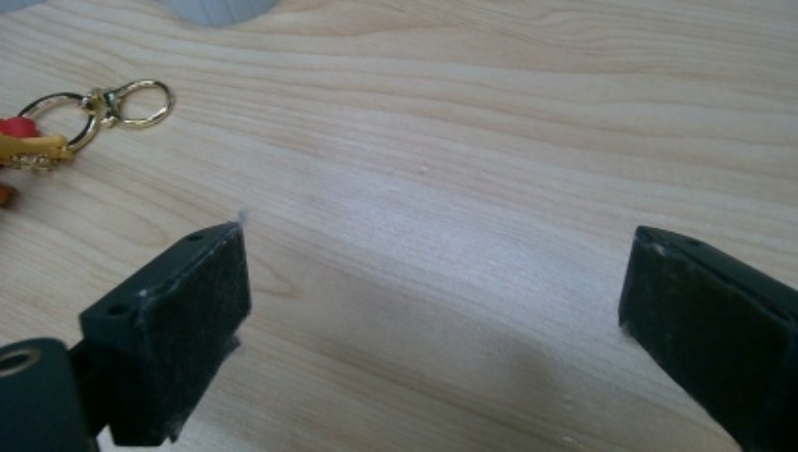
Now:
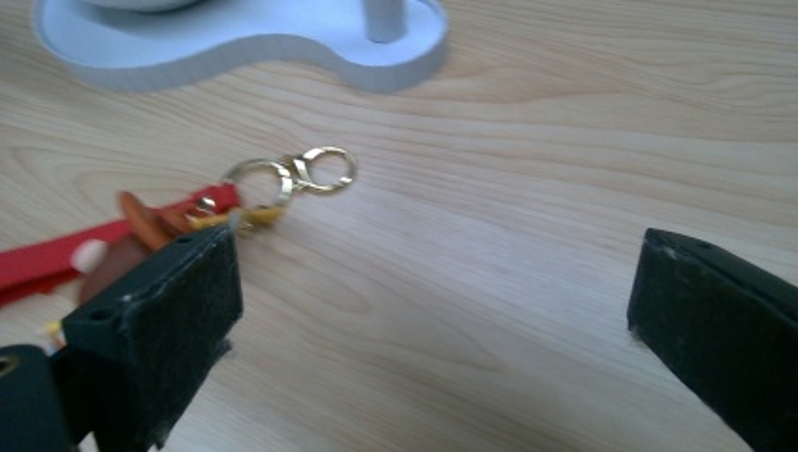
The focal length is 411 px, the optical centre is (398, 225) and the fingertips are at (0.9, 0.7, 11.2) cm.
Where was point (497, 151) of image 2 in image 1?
[324, 83]
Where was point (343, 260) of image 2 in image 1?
[146, 194]
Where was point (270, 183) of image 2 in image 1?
[76, 118]
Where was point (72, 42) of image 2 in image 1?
out of view
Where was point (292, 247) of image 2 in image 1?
[91, 183]
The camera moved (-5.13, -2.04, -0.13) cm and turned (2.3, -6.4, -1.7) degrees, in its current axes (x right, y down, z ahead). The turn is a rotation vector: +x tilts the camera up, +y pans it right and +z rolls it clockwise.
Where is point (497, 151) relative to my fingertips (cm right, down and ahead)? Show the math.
In image 1: (324, 83)
Lens distortion: small
Corrected for the turn = (324, 83) rotated by (-2.3, 6.4, 1.7) degrees = (375, 102)
Shift in x = 375 - 497 = -122 px
Pixels from centre = 375 - 398 = -23 px
Depth = (focal length × move right - pixels from centre × move ahead) / shift = (411 × (-5.13) - (-23) × (-0.13)) / (-122) = (-2108.43 - 2.99) / (-122) = -2111.42 / (-122) = 17.3 cm
Right of the camera = (x - centre x) × depth / focal length = (497 - 398) × 17.3 / 411 = 4.2 cm
Down from the camera = (y - centre y) × depth / focal length = (151 - 225) × 17.3 / 411 = -3.1 cm
From the fingertips = (right, down, depth) - fingertips = (4.2, -3.1, 17.3) - (0.9, 0.7, 11.2) = (3.3, -3.8, 6.1) cm
If I closed now, would that point be between the fingertips? no
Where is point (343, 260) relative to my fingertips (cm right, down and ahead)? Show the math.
In image 1: (146, 194)
Lens distortion: small
Corrected for the turn = (146, 194) rotated by (-2.3, 6.4, 1.7) degrees = (207, 206)
Shift in x = 207 - 343 = -136 px
Pixels from centre = 207 - 398 = -191 px
Depth = (focal length × move right - pixels from centre × move ahead) / shift = (411 × (-5.13) - (-191) × (-0.13)) / (-136) = (-2108.43 - 24.83) / (-136) = -2133.26 / (-136) = 15.7 cm
Right of the camera = (x - centre x) × depth / focal length = (343 - 398) × 15.7 / 411 = -2.1 cm
Down from the camera = (y - centre y) × depth / focal length = (260 - 225) × 15.7 / 411 = 1.3 cm
From the fingertips = (right, down, depth) - fingertips = (-2.1, 1.3, 15.7) - (0.9, 0.7, 11.2) = (-3.0, 0.6, 4.5) cm
If I closed now, would that point be between the fingertips? no
